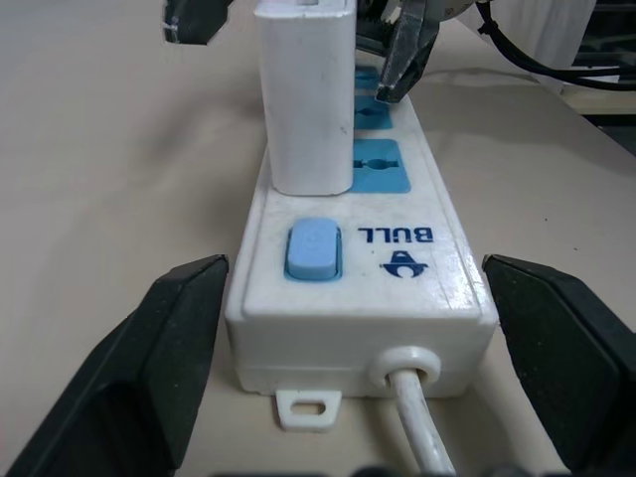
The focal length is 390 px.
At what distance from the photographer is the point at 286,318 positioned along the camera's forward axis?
0.264 ft

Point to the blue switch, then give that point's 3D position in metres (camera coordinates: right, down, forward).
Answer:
[313, 249], at (-0.001, 0.002, 0.090)

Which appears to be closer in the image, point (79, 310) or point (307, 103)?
point (307, 103)

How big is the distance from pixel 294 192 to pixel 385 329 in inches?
1.90

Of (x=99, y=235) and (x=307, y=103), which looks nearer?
(x=307, y=103)

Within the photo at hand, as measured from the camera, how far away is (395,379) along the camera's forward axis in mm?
87

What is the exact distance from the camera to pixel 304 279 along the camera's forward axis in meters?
0.088

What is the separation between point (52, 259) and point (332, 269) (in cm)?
10.5

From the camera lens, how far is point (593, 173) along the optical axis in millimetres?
180

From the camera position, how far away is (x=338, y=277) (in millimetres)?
87

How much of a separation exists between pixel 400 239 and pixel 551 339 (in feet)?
0.128

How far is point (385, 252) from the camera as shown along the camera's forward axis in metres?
0.095

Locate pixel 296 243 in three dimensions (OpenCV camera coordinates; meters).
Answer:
(-0.005, 0.001, 0.092)

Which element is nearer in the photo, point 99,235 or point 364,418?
point 364,418

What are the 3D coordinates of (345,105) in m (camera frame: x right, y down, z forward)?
(0.007, -0.034, 0.099)

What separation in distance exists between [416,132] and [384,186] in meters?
0.039

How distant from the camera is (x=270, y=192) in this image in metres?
0.115

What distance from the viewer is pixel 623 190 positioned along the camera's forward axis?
0.170 meters
